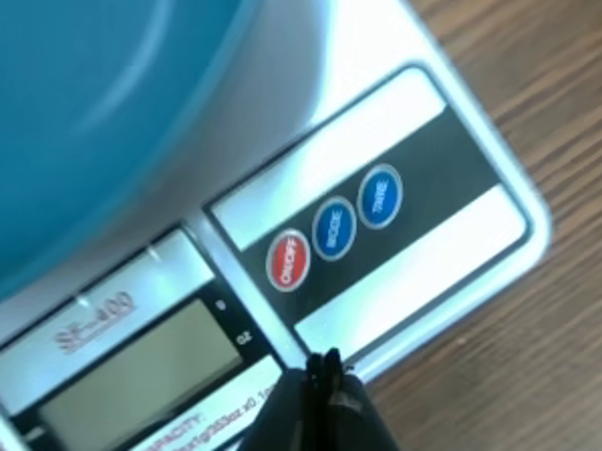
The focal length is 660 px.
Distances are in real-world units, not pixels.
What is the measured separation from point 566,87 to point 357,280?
0.270 ft

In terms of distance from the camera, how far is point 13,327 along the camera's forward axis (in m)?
0.175

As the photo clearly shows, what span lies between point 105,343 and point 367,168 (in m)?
0.081

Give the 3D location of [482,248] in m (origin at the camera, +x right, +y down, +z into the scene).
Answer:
(0.047, 0.006, 0.169)

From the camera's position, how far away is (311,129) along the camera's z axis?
16.8 centimetres

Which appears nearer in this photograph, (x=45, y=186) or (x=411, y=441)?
(x=45, y=186)

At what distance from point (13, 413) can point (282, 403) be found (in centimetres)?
12.2

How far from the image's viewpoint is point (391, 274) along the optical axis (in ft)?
0.558

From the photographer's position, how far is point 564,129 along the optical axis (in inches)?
7.15

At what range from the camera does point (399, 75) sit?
16.6 cm

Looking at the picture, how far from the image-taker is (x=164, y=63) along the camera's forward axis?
15.1 cm

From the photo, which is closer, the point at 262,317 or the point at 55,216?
the point at 55,216

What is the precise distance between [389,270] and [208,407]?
0.059m

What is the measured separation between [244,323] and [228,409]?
0.023 metres

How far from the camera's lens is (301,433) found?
2.96 inches

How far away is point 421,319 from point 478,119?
5.4 centimetres

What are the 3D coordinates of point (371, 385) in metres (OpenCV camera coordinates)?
(0.020, 0.044, 0.186)

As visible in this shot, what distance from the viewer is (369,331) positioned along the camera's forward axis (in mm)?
172

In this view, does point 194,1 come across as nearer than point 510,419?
Yes

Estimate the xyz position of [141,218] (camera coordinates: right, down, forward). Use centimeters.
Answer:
(-4.1, -0.2, 17.1)

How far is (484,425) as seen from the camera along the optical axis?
18.3 centimetres
